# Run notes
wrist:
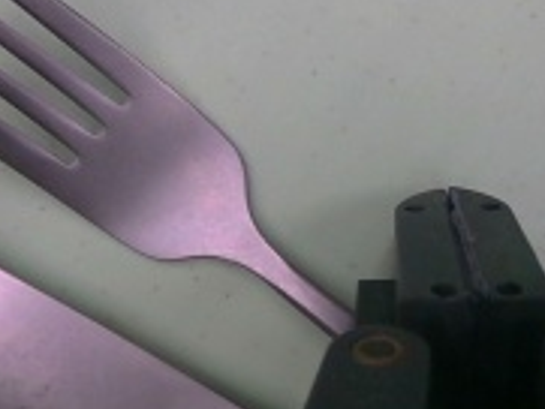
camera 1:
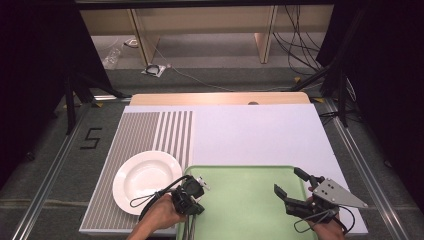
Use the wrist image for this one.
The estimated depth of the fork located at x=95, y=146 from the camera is 11 cm.
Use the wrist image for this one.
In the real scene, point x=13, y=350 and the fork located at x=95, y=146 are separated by 3 cm, point to point.
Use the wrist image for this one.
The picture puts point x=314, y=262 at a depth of 11 cm.
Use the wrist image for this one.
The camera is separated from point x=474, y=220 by 9 cm.
